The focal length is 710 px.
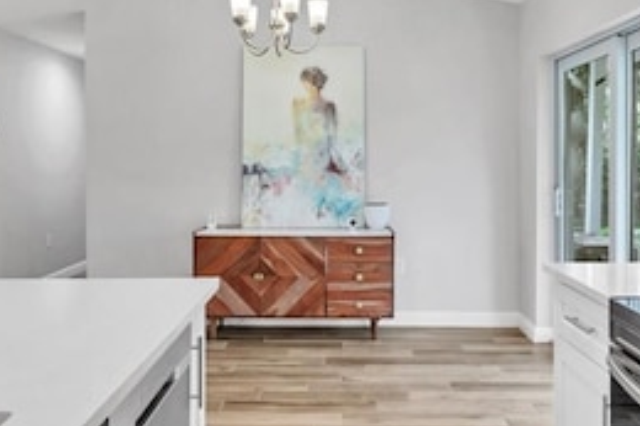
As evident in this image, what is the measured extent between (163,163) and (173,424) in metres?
3.75

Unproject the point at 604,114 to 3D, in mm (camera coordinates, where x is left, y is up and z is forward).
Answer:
(-1622, 574, 4003)

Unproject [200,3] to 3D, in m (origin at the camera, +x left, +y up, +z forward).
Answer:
(0.88, 1.56, 5.11)

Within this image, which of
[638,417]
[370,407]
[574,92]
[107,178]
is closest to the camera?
[638,417]

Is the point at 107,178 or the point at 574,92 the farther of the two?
the point at 107,178

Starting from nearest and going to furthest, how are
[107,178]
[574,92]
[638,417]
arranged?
[638,417] < [574,92] < [107,178]

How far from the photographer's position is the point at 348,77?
5.07 metres

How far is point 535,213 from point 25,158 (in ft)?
14.6

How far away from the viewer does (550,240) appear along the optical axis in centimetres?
481

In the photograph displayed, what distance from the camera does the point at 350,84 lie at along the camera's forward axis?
5.08 meters

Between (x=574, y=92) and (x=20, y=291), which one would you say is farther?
(x=574, y=92)

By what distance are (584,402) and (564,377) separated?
16cm

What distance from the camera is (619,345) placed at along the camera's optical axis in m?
1.83

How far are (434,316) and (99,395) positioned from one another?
430 cm

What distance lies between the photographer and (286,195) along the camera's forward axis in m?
5.14

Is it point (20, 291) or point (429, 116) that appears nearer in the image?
point (20, 291)

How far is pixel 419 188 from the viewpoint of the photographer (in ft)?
17.1

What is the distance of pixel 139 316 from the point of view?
5.51ft

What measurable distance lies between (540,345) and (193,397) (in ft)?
10.9

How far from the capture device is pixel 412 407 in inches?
143

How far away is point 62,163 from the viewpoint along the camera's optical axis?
720 centimetres

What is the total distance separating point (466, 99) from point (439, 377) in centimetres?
207

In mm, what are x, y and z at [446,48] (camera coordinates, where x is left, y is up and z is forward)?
(-927, 1220, 5084)
